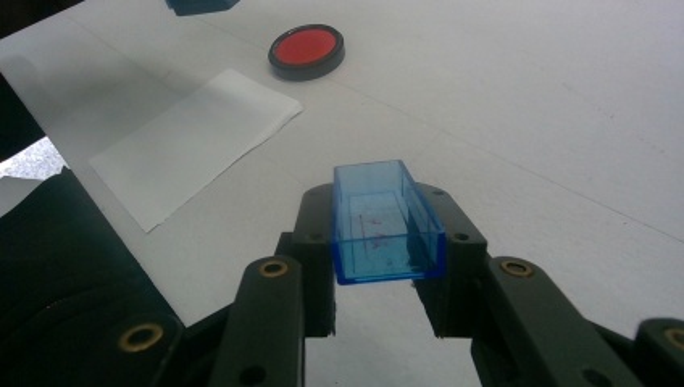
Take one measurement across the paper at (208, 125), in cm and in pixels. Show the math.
Actual size ≈ 14.3 cm
Edge pixels: (118, 197), (259, 86)
Apparent size = sqrt((259 - 118)^2 + (197 - 86)^2) = 179 px
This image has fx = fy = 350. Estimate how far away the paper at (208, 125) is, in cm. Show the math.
Depth = focal length * actual size / apparent size = 350 * 14.3 / 179 = 28.0 cm
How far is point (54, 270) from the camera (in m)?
0.22
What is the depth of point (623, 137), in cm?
21.6
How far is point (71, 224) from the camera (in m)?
0.26
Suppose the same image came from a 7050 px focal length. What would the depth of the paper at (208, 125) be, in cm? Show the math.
Depth = focal length * actual size / apparent size = 7050 * 14.3 / 179 = 563.2 cm
